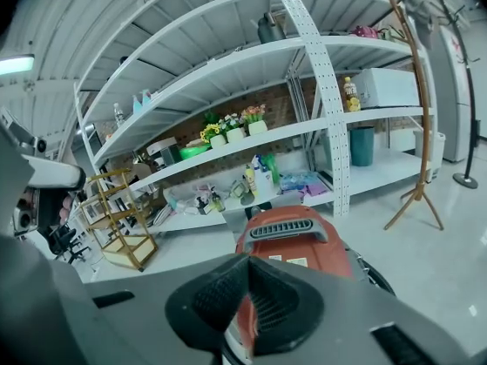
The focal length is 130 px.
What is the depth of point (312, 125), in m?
0.577
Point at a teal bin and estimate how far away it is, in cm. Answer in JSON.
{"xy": [361, 138], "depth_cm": 74.8}
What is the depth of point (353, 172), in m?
0.832
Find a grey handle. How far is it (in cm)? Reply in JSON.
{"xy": [292, 227], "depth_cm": 20.6}
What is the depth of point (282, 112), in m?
1.118
